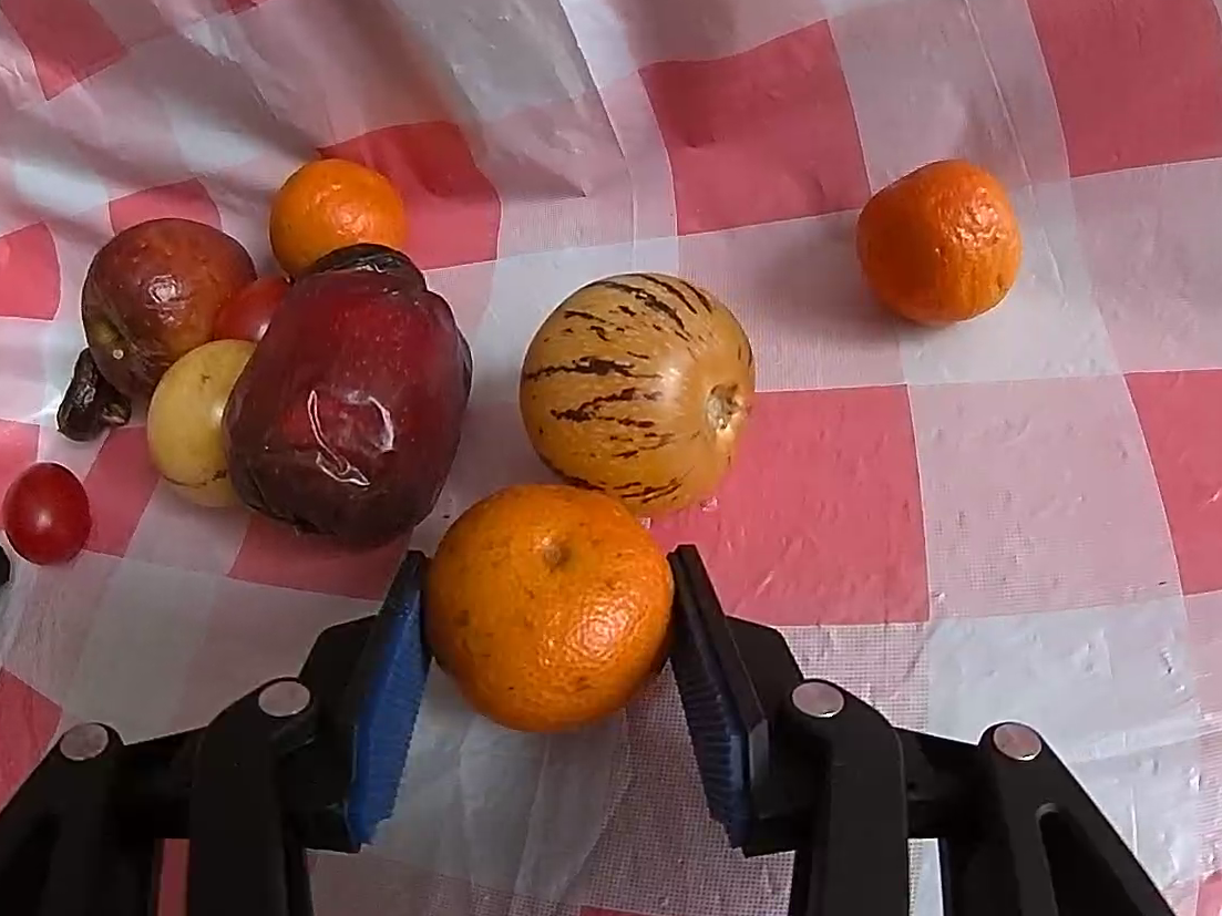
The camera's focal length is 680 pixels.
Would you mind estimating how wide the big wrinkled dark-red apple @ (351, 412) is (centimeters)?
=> 5.0cm
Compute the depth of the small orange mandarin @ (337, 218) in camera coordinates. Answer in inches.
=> It's 7.4in away.
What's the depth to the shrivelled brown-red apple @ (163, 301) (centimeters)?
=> About 19.2cm from the camera.
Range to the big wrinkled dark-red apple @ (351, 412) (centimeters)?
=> It's roughly 12.8cm from the lens.
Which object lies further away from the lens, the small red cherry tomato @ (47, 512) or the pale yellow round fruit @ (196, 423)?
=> The small red cherry tomato.
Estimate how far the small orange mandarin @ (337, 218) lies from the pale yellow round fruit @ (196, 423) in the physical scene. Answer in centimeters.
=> I get 7.2cm.
